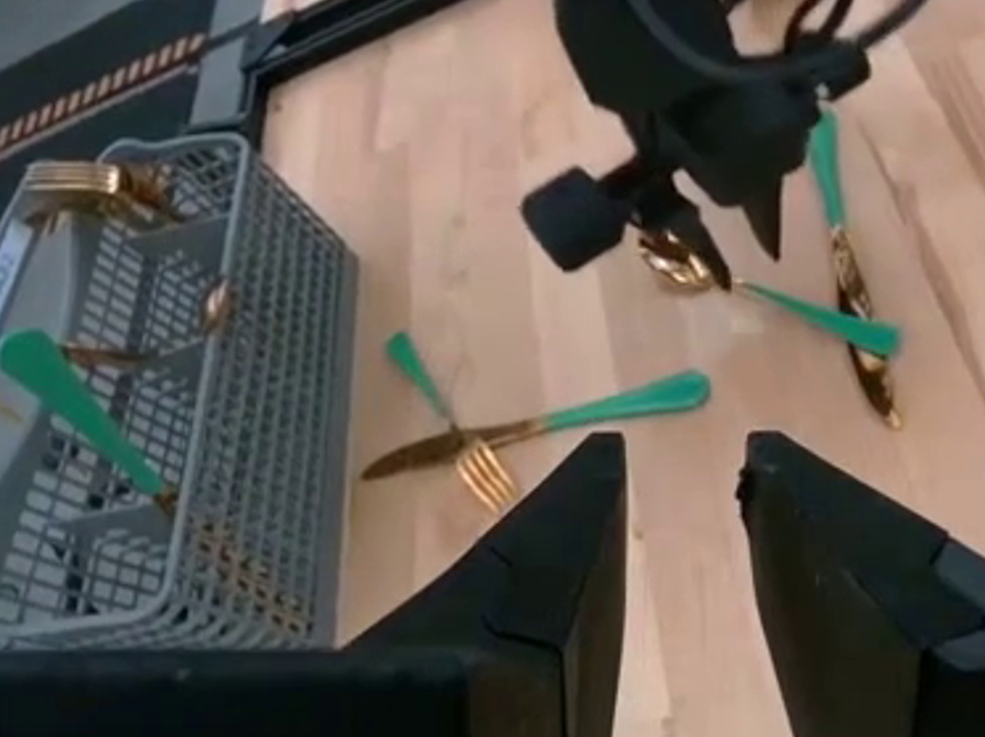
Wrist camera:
Question: If someone blew on the teal handle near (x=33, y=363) from the side facing away from the middle of the photo, which way would it drift in the image, left or right?
Answer: right

Question: Swiping the teal handle away from the gripper: right or left, from the camera's view?
Answer: left

